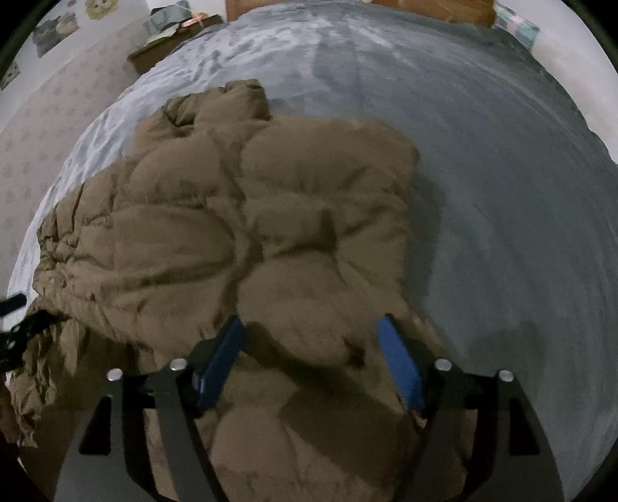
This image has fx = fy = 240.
pixel of the grey bedspread	[502, 192]
pixel [260, 174] camera depth	15 cm
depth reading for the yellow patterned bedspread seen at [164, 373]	can't see any yellow patterned bedspread
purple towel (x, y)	not visible
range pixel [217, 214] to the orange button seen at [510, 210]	can't see any orange button
